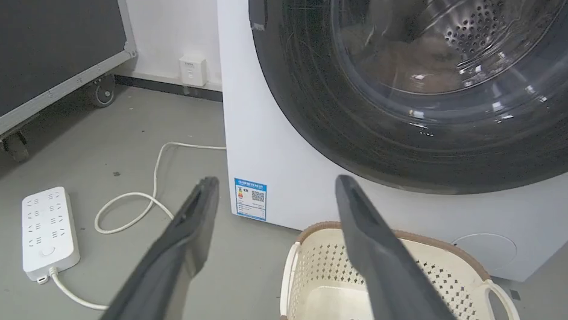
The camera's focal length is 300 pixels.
Query: distance camera point (x=336, y=41)
Use m. No need to be exact. Number only.
Result: 0.41
Query: distance camera point (x=108, y=162)
Use m. No need to be exact. Number only.
Result: 0.85
Query: distance camera point (x=512, y=92)
Use m. No need to be exact. Number only.
Result: 0.40
Query: distance camera point (x=258, y=128)
Use m. No need to be exact. Number only.
Result: 0.51
